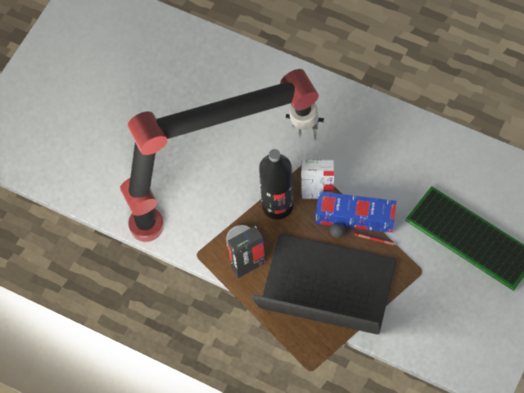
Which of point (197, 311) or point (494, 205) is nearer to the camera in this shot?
point (494, 205)

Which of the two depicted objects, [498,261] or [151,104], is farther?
[151,104]

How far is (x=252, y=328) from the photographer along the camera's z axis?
446.4 cm

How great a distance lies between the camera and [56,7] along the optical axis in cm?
421.5

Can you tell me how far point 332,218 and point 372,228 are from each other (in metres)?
0.115

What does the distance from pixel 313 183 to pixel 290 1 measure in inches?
54.77

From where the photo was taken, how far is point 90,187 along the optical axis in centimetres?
393.7

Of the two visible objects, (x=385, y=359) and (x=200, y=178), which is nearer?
(x=385, y=359)

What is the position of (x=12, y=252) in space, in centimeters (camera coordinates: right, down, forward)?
(-83.7, 18.8, 461.6)

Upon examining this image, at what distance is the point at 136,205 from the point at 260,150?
1.594 feet

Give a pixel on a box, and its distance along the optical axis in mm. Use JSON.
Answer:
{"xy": [355, 211], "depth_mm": 3796}

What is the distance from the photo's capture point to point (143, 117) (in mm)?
3422

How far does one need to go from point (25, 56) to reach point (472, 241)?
1.444 metres

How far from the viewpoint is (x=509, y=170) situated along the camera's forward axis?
391.1 cm

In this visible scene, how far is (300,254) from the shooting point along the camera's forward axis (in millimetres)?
3804

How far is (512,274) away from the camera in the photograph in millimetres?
3755

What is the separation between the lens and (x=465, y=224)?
3826 mm

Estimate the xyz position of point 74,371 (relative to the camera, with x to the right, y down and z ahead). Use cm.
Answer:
(-51.5, 48.1, 378.3)
